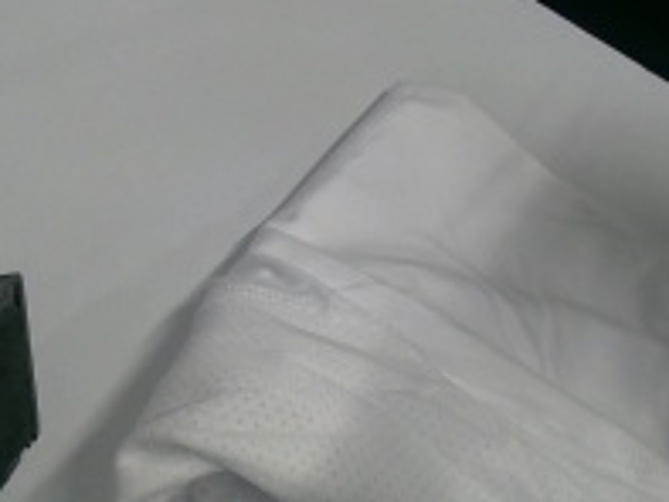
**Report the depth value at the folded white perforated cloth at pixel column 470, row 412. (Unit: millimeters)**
161

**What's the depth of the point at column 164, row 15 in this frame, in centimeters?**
27.6

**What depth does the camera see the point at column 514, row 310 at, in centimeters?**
24.0

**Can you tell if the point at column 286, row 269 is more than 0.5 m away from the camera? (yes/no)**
no

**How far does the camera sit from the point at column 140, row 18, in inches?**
10.6

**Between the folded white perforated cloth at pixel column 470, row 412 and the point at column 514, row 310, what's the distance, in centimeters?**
8.6

